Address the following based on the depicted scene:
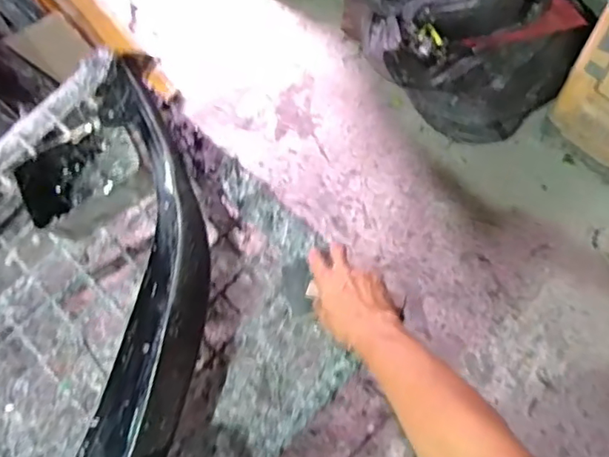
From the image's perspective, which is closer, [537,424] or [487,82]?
[537,424]

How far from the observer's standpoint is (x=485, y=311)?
152.7 centimetres

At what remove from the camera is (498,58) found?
4.905ft

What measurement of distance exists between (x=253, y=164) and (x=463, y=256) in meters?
0.710

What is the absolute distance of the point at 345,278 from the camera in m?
0.637

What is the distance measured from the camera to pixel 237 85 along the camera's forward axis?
6.322 feet

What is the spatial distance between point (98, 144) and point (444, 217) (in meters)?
1.070

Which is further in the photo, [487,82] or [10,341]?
[487,82]

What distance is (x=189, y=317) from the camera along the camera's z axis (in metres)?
0.660

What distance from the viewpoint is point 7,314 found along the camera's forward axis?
809mm

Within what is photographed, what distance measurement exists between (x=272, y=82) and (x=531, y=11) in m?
0.868

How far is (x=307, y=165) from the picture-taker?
1.766 metres

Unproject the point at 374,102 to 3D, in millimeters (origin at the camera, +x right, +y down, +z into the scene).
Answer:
(230, -412, 1797)

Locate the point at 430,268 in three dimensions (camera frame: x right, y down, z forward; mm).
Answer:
(365, 115, 1595)

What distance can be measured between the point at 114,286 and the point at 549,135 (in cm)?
142.9

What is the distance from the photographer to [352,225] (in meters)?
1.652

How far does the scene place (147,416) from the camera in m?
0.622

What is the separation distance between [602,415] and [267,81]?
1441 millimetres

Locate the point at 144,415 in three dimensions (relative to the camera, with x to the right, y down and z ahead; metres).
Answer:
(-0.167, 0.198, 0.622)

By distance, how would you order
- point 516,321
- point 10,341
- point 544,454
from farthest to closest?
point 516,321 > point 544,454 > point 10,341

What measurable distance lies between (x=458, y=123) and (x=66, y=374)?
1.287 m

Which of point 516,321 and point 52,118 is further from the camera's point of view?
point 516,321

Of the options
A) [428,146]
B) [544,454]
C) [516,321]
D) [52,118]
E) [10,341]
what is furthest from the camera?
[428,146]
